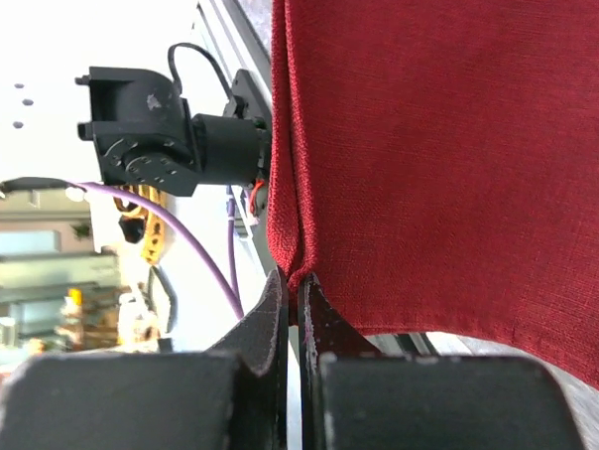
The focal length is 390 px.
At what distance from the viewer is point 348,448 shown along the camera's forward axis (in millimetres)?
30

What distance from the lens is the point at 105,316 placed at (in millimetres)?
5465

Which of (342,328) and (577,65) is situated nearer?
(342,328)

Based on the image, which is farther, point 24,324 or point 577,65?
point 24,324

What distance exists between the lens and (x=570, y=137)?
164 mm

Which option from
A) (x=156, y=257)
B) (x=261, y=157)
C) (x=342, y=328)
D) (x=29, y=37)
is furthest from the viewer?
(x=156, y=257)

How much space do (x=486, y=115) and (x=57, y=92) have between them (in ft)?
0.902

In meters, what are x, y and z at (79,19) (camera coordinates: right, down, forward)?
(-0.293, -0.274, 0.515)

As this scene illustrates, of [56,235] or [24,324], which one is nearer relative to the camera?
[24,324]

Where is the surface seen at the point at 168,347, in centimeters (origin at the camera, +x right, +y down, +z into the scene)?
(-23.8, 22.1, 69.9)

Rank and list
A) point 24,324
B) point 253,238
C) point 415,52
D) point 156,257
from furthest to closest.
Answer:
1. point 24,324
2. point 156,257
3. point 253,238
4. point 415,52

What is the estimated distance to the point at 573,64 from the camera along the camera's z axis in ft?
0.538

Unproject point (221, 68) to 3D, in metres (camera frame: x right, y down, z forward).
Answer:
(-0.096, -0.192, 0.475)

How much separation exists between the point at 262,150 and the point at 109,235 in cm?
61.5

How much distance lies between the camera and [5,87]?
0.845ft

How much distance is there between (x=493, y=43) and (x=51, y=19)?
0.559m

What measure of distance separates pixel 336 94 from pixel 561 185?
0.106 meters

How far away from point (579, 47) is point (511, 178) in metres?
0.060

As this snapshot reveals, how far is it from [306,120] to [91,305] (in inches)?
243.05

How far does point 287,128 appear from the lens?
13.9cm

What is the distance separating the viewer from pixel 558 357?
0.514 ft

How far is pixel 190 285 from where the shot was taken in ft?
1.982

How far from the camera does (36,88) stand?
0.870 ft
